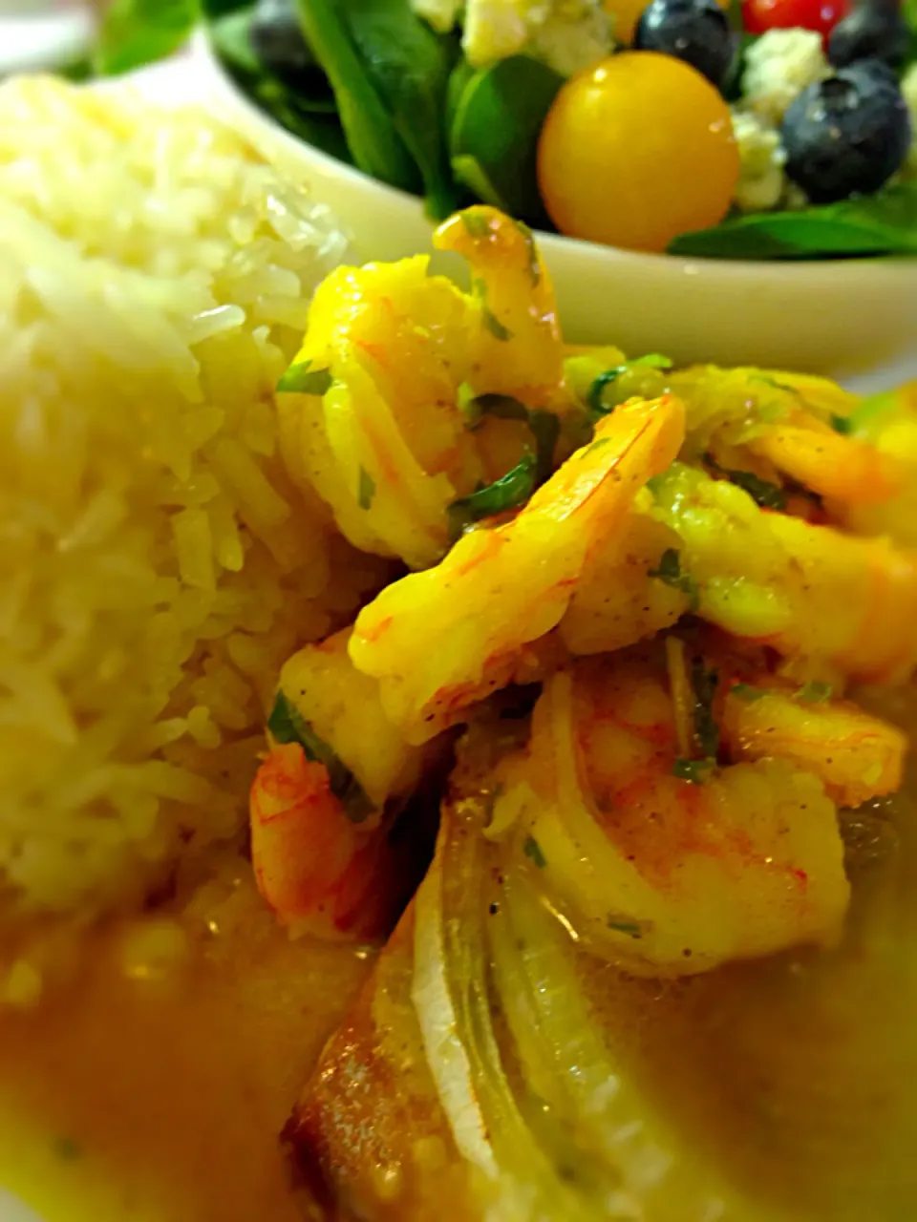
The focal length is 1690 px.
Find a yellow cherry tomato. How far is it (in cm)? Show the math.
Position in the image: (636, 152)
Edge pixels: (543, 199), (726, 108)
Size in the image = sqrt((726 - 543)**2 + (199 - 108)**2) = 204 px
Actual size ~ 2.8 cm
Distance from the camera = focal length * actual size / size in the image = 1690 * 2.8 / 204 = 23.2 cm
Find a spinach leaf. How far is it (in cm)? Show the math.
Position in the image: (501, 132)
Edge pixels: (499, 60), (505, 212)
Size in the image = sqrt((505 - 499)**2 + (212 - 60)**2) = 152 px
Actual size ~ 2.2 cm
Distance from the camera = focal length * actual size / size in the image = 1690 * 2.2 / 152 = 24.5 cm
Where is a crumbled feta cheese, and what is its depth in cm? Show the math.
Position in the image: (758, 162)
Edge pixels: (750, 112), (763, 210)
Size in the image = sqrt((763 - 750)**2 + (210 - 112)**2) = 99 px
Actual size ~ 1.4 cm
Distance from the camera = focal length * actual size / size in the image = 1690 * 1.4 / 99 = 23.9 cm
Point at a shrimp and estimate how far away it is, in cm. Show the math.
Position in the image: (671, 832)
Edge pixels: (533, 736), (832, 941)
Size in the image = sqrt((832 - 533)**2 + (941 - 736)**2) = 363 px
Actual size ~ 3.9 cm
Distance from the camera = focal length * actual size / size in the image = 1690 * 3.9 / 363 = 18.2 cm
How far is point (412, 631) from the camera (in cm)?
17.9
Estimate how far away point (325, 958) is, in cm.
19.9
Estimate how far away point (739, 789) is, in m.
0.181
